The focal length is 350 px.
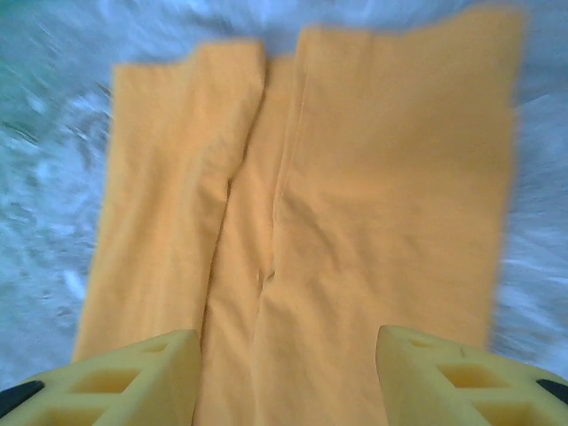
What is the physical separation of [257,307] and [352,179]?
0.093m

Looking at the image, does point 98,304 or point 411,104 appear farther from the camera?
point 98,304

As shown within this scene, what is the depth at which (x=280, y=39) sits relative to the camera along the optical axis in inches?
8.85

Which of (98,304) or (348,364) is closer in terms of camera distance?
(348,364)

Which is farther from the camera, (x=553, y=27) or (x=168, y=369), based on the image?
(x=553, y=27)

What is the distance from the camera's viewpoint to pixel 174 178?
24.3 centimetres

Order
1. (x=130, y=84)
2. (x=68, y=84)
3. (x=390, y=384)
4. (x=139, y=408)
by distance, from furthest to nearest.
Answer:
(x=68, y=84), (x=130, y=84), (x=390, y=384), (x=139, y=408)

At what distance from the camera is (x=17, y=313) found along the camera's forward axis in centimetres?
29.1

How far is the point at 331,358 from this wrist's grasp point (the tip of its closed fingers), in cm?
10.3

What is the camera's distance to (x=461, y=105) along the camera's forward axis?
176mm

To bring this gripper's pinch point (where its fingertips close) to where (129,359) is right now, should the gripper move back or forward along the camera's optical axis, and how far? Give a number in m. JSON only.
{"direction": "back", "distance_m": 0.020}

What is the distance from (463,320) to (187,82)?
231 millimetres

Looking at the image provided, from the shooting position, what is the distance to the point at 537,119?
16.2 cm

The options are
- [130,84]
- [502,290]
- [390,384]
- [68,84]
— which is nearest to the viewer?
[390,384]

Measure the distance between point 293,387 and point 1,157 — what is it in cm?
34.7

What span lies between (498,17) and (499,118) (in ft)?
0.177

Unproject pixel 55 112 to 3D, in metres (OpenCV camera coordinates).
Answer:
(-0.206, -0.091, 0.307)

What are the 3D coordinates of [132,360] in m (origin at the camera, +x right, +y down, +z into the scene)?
(-0.032, 0.031, 0.073)

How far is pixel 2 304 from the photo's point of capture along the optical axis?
11.83 inches

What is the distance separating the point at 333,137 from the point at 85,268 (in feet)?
0.697

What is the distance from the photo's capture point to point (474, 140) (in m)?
0.171

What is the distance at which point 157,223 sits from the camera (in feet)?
0.800

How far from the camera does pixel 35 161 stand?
30.9 centimetres

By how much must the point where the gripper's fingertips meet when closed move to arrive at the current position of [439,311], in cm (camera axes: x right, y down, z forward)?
(7.4, 1.2, 7.4)

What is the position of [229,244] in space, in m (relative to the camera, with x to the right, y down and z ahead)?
(-0.035, 0.020, 0.219)

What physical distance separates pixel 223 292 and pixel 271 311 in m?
0.035

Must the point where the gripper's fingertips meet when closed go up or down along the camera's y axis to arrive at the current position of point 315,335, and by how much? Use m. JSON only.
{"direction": "down", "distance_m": 0.032}
